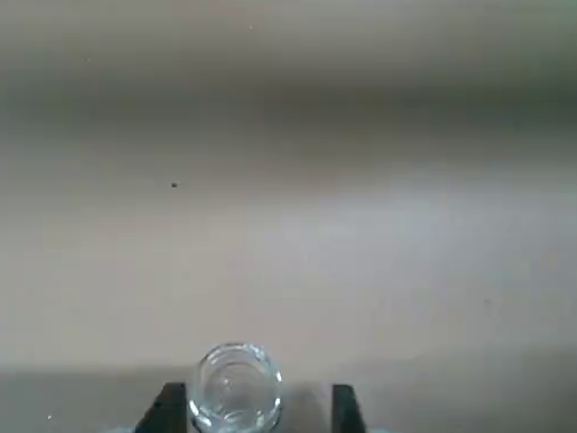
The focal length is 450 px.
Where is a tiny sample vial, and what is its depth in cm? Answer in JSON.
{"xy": [234, 395], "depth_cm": 12.8}
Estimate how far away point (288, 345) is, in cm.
19.5
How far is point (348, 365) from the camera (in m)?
0.191
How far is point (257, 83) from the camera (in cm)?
30.0
